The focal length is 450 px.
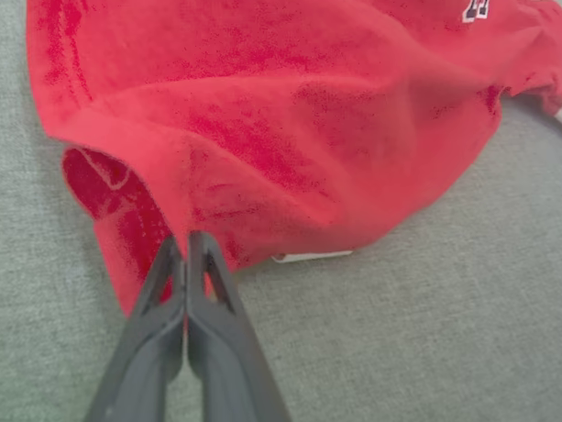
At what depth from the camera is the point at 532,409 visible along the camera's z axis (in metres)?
0.167

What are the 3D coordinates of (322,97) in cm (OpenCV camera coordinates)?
(1.2, -3.5, 14.5)

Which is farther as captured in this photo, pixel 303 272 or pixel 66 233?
pixel 303 272

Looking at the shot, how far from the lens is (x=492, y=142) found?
0.245 meters

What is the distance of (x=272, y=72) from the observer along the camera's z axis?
0.152m

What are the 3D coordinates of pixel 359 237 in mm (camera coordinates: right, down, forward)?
(26, 9, 157)

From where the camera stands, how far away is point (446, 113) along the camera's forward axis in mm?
206

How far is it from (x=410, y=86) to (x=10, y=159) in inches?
5.54

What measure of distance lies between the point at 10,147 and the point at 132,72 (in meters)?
0.049

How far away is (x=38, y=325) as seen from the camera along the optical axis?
0.108 meters

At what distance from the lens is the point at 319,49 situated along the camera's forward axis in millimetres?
154

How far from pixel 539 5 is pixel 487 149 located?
0.213m

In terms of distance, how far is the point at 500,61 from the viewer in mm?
241

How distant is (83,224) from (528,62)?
0.848ft

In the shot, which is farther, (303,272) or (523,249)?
(523,249)

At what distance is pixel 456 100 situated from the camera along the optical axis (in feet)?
0.679

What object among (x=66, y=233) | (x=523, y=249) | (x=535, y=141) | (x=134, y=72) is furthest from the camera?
(x=535, y=141)

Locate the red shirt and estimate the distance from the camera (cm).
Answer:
(271, 68), 15.3 cm
